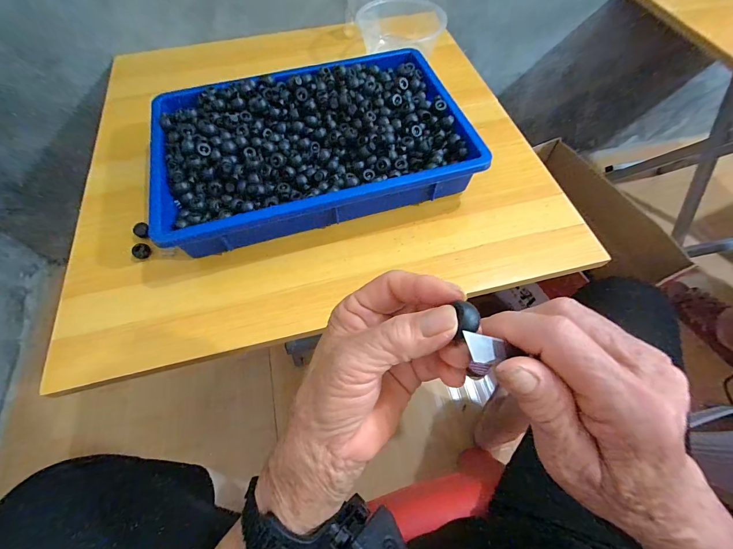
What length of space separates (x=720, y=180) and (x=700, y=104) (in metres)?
0.257

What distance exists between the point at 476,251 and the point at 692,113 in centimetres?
125.3

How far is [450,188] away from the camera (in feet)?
1.262

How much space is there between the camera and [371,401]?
0.555 ft

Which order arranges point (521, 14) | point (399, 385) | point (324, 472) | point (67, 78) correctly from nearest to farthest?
point (324, 472) → point (399, 385) → point (67, 78) → point (521, 14)

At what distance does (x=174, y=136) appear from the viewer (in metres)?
0.388

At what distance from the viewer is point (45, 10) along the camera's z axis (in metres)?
0.522

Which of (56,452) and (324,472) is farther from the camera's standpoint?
(56,452)

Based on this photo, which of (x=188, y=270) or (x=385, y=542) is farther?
(x=188, y=270)

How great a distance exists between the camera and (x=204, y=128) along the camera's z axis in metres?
0.380

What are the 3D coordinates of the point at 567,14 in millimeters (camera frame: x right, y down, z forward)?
(439, -570, 718)

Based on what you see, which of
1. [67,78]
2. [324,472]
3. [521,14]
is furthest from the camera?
[521,14]

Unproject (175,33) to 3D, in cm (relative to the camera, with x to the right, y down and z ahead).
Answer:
(-33.2, -42.1, 57.1)

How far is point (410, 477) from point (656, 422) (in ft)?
2.257

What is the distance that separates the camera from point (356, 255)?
1.231ft

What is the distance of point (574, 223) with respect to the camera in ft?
1.291

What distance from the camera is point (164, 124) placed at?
1.300 feet

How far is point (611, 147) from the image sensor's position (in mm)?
1136

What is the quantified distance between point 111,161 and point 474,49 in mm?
733

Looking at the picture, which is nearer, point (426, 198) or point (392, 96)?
point (426, 198)

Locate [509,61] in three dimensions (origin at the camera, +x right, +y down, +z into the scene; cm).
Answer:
(33.4, -49.7, 76.4)

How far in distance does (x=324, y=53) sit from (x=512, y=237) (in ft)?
1.504

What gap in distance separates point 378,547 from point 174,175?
0.390 m
